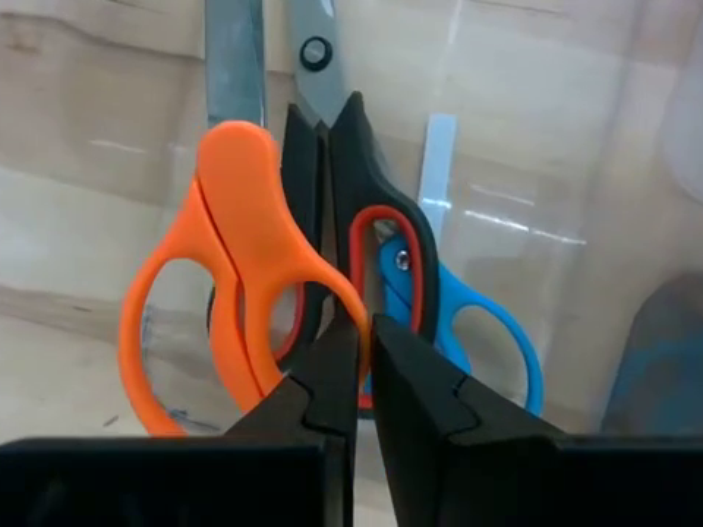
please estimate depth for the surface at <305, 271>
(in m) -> 0.105 m
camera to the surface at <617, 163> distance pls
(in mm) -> 166 mm
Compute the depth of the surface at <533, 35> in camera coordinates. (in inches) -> 6.5 in
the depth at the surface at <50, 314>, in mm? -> 179 mm
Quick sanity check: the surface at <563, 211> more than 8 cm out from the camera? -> Yes
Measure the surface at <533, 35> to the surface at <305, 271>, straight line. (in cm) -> 12.4 cm
